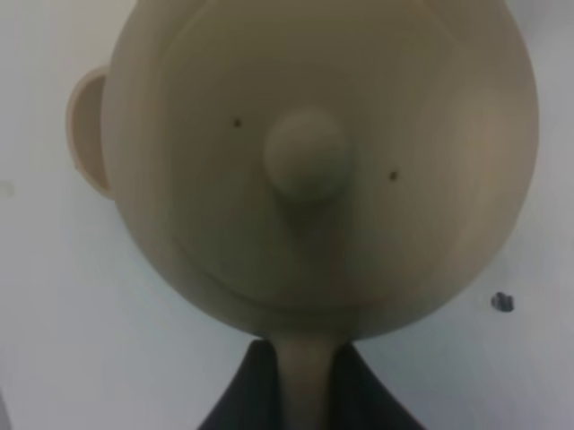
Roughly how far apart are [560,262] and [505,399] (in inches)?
2.77

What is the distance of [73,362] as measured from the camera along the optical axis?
335mm

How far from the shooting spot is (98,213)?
300 mm

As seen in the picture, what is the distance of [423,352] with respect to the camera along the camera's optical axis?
261 millimetres

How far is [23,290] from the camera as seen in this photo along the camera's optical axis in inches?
13.40

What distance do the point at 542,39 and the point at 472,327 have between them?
0.124 metres

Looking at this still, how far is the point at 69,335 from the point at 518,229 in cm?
25.8

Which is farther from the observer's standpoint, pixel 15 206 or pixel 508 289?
pixel 15 206

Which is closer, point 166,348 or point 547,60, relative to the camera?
point 547,60

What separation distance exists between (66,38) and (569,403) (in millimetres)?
291

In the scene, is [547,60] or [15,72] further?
[15,72]

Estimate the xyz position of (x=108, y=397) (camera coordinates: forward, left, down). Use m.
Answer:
(0.331, 0.107, 0.111)

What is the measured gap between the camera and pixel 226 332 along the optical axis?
0.284 meters

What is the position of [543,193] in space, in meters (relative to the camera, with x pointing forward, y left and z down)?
(0.217, -0.101, -0.008)

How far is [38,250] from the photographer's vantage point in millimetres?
327

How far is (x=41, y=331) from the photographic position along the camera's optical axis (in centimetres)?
34.1

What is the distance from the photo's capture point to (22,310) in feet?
1.133

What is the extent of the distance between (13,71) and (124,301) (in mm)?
139

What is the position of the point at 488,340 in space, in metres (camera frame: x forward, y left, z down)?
(0.244, -0.090, 0.057)

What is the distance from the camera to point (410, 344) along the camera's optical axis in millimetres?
264
